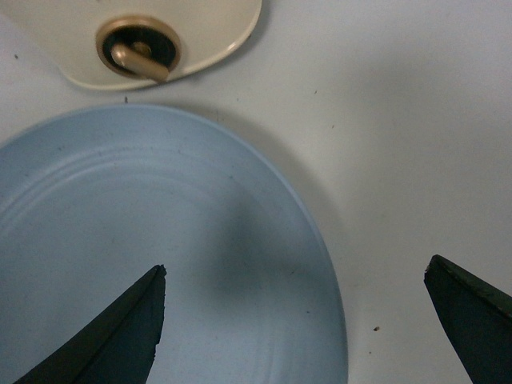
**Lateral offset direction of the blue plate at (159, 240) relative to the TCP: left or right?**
Looks like left.

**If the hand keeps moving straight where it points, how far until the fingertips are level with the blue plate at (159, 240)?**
That'd be 0.055 meters.

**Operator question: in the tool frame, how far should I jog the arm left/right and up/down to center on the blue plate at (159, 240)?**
Move the gripper 0.058 meters to the left and 0.032 meters down.

